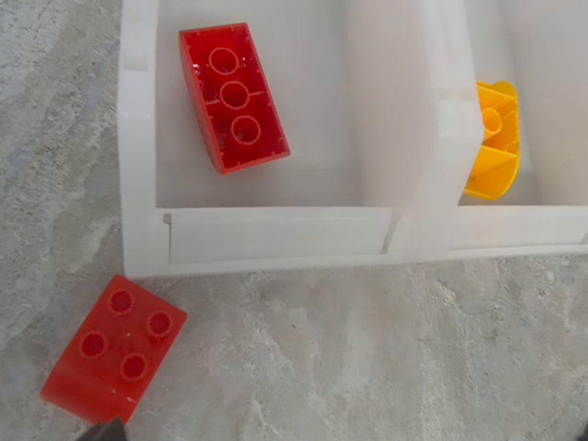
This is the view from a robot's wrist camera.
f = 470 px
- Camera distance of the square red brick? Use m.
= 0.173
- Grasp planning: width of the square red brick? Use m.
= 0.031
